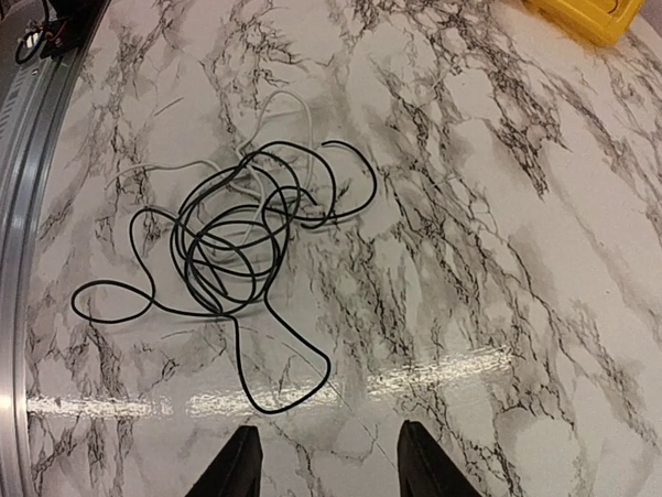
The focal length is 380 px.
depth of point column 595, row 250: 8.5 inches
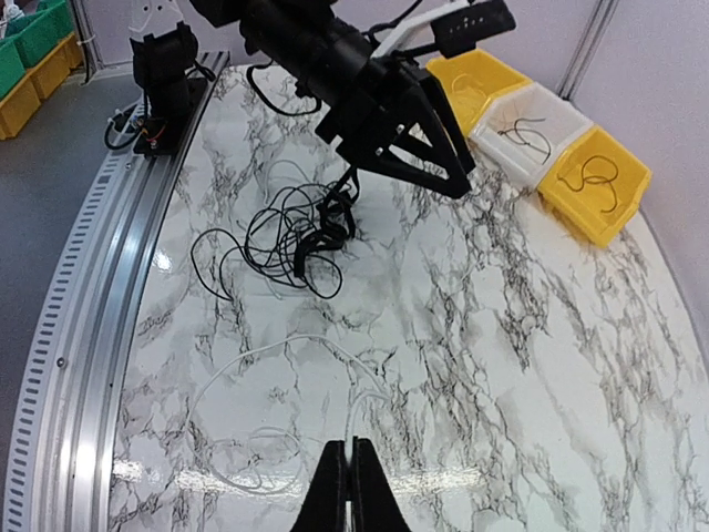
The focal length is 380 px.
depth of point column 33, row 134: 19.5 inches
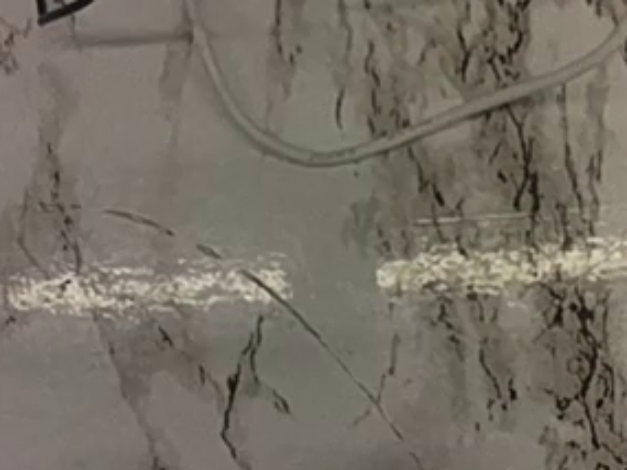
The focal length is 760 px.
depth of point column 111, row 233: 5.8 inches
